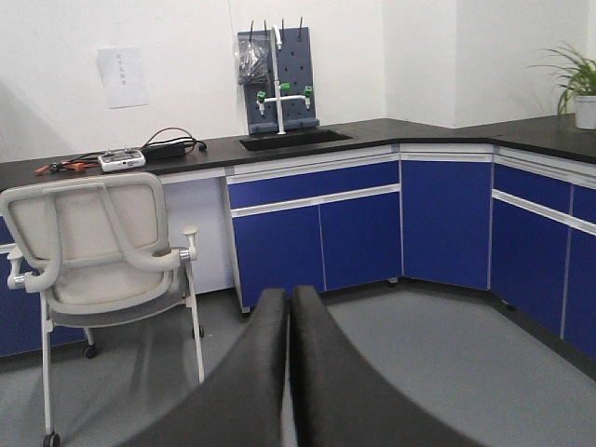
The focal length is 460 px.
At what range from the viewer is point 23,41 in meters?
2.198

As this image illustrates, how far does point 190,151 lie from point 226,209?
34.3cm

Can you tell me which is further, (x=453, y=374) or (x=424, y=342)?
(x=424, y=342)

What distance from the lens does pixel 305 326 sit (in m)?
0.094

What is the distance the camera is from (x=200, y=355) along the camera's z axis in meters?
1.577

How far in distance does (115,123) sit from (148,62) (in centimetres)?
35.9

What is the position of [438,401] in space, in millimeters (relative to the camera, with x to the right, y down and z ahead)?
(491, 644, 1508)

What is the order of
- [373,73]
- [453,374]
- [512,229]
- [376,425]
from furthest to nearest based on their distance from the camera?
[373,73] → [512,229] → [453,374] → [376,425]

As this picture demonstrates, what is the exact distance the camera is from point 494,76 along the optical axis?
208.5 centimetres

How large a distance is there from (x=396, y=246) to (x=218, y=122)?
1.166m

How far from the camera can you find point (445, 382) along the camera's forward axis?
159.4 cm

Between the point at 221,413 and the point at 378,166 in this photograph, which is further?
the point at 378,166

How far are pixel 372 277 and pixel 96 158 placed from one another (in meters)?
1.385

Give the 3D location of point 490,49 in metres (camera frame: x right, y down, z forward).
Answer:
(0.895, -0.678, 2.044)

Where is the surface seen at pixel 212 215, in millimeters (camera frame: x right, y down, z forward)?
(-369, 59, 2296)

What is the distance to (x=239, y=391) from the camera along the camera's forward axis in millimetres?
72

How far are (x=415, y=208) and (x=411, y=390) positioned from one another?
820 millimetres

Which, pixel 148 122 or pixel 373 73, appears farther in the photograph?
pixel 373 73

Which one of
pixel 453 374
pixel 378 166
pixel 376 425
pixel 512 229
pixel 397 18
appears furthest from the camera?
pixel 397 18

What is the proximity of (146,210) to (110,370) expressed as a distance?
876mm

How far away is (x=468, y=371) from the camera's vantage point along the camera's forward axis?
1.633m

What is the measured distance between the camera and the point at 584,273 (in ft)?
4.943

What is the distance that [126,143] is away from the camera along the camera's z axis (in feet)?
8.068
